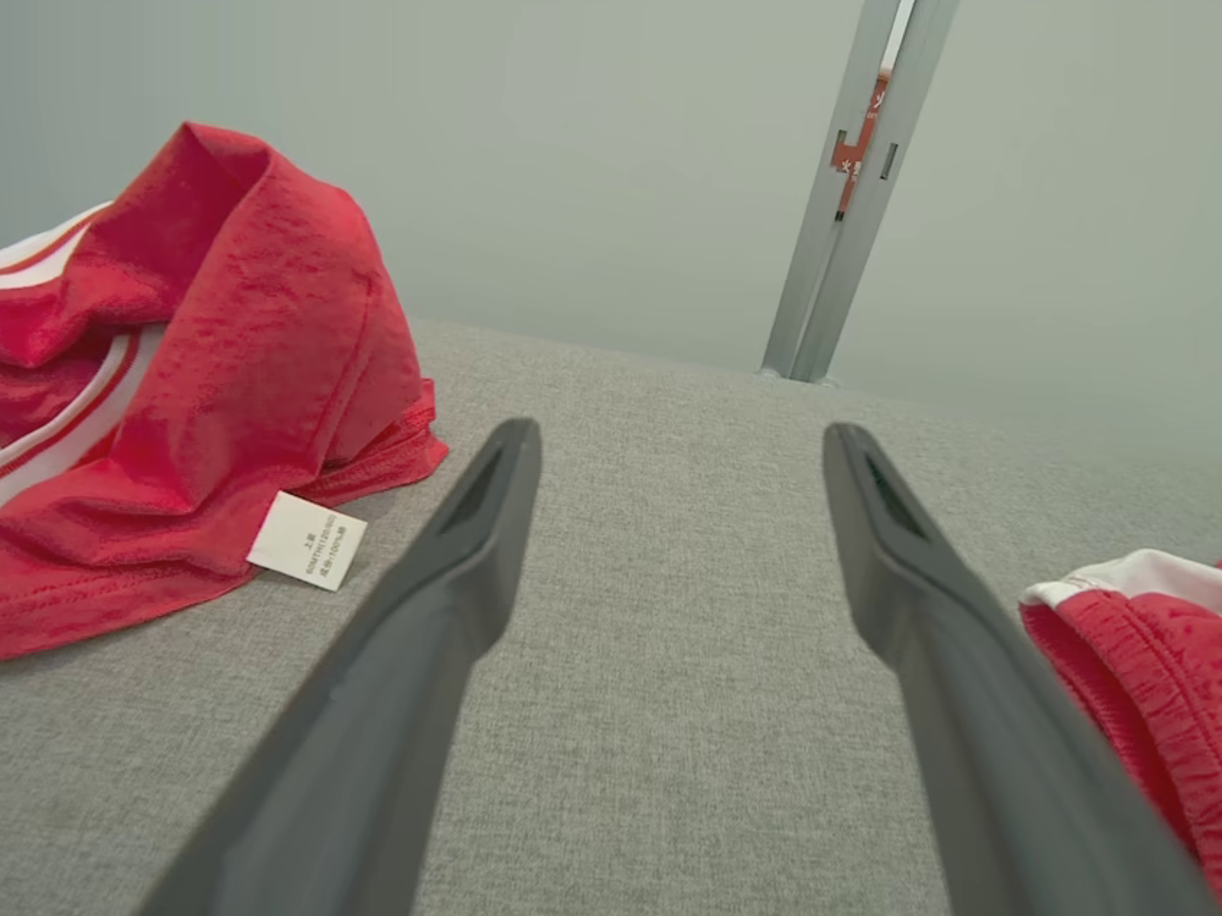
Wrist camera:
Input: Measure the width of the white tag seen at x=309, y=543 from the image. Measure in centimetres.
Output: 3.2
Input: Given the metal post seen at x=870, y=143 and the white tag seen at x=309, y=543, return the one closer to the camera.
Output: white tag
Input: Give an estimate of the distance between the white tag seen at x=309, y=543 and the metal post seen at x=870, y=143. Measure in centimetres.
Output: 61.9
